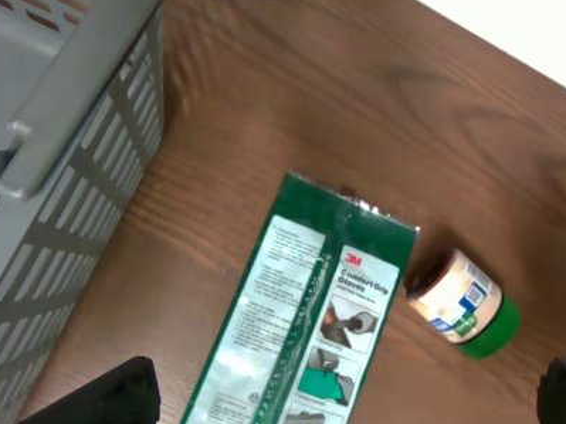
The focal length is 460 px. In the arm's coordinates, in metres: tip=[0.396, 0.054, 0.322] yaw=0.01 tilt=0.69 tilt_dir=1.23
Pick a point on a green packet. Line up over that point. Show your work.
Green packet: at (283, 376)
Spot straight below the gripper: (245, 324)
Offset right in the image ≈ 0.034 m
Offset up in the image ≈ -0.043 m
Image right, in the arm's axes = (cos(yaw), sin(yaw)) = (cos(0.01), sin(0.01)) = (1.000, 0.010)
Image up, in the arm's axes = (-sin(yaw), cos(yaw)) = (-0.010, 1.000)
Move = offset right × image right + offset up × image up = 0.034 × (1.000, 0.010) + (-0.043) × (-0.010, 1.000) = (0.034, -0.043) m
Goal = tip + move = (0.396, 0.054) + (0.034, -0.043) = (0.430, 0.011) m
Distance to move = √(0.034² + (-0.043)²) = 0.055 m
Already lined up (within 0.02 m)? 0.055 ≥ 0.02, so no
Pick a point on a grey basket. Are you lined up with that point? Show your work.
Grey basket: at (34, 34)
Spot straight below the gripper: (245, 324)
Offset right in the image ≈ -0.182 m
Offset up in the image ≈ 0.232 m
Image right, in the arm's axes = (cos(yaw), sin(yaw)) = (cos(0.01), sin(0.01)) = (1.000, 0.010)
Image up, in the arm's axes = (-sin(yaw), cos(yaw)) = (-0.010, 1.000)
Move = offset right × image right + offset up × image up = -0.182 × (1.000, 0.010) + 0.232 × (-0.010, 1.000) = (-0.184, 0.230) m
Goal = tip + move = (0.396, 0.054) + (-0.184, 0.230) = (0.212, 0.284) m
Distance to move = √((-0.184)² + 0.230²) = 0.295 m
Lined up (within 0.02 m)? 0.295 ≥ 0.02, so no
